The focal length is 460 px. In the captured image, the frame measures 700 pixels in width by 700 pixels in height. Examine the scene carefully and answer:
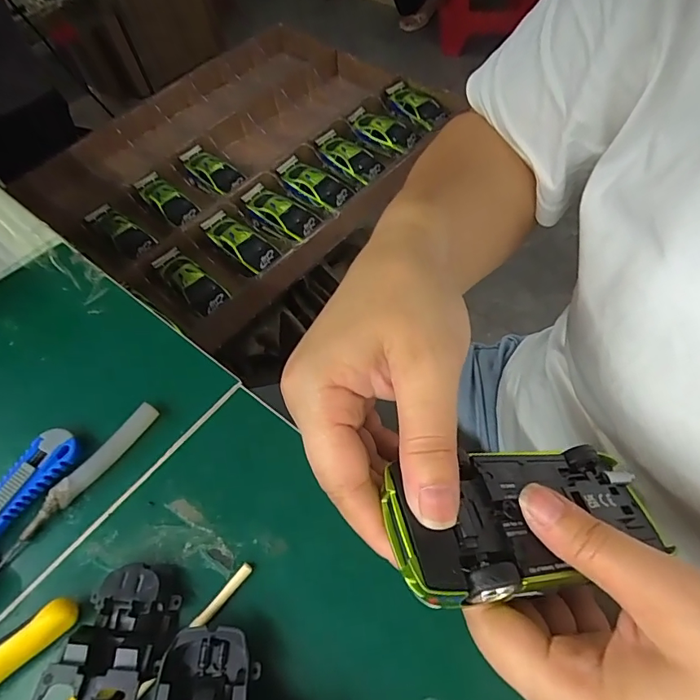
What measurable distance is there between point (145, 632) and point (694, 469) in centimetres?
26.2

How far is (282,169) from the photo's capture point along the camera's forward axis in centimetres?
69.4

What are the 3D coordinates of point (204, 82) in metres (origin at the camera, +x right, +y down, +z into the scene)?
(-0.260, -0.478, 0.835)

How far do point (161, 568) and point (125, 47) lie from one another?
4.968 feet

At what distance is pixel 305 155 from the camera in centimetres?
70.5

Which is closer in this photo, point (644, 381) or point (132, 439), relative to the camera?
point (644, 381)

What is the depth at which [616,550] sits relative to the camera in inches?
5.96

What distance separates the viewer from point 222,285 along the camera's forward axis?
0.584 meters

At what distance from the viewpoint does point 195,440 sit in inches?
10.48

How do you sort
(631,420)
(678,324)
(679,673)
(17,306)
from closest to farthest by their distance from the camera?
(679,673)
(678,324)
(631,420)
(17,306)

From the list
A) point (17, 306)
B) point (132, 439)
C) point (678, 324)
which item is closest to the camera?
point (678, 324)

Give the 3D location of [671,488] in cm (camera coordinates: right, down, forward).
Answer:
(15.6, 6.7, 22.0)

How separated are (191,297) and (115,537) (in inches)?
15.29

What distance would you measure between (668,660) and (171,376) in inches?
10.62

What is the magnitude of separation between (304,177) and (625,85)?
52.2cm

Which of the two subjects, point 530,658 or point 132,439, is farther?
point 132,439

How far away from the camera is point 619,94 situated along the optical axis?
0.716 ft

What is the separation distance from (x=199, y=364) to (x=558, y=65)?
262 millimetres

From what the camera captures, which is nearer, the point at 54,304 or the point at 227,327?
the point at 54,304

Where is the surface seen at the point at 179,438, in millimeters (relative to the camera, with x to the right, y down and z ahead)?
(-99, 51, 267)

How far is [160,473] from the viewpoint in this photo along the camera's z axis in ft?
0.840

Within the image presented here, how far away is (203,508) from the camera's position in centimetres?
24.5

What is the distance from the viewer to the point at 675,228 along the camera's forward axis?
19.6 centimetres
